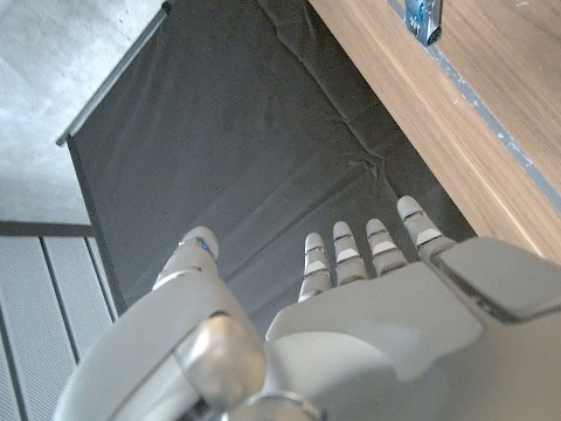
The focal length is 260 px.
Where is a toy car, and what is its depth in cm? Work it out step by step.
Position in the image: (426, 20)
Edge pixels: (406, 23), (441, 23)
Apparent size = 441 - 406 = 35 px
Actual size ≈ 3.0 cm
Distance from the camera = focal length * actual size / apparent size = 260 * 3.0 / 35 = 22.3 cm
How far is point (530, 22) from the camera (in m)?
0.159
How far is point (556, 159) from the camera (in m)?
0.203
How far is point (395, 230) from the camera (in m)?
0.536
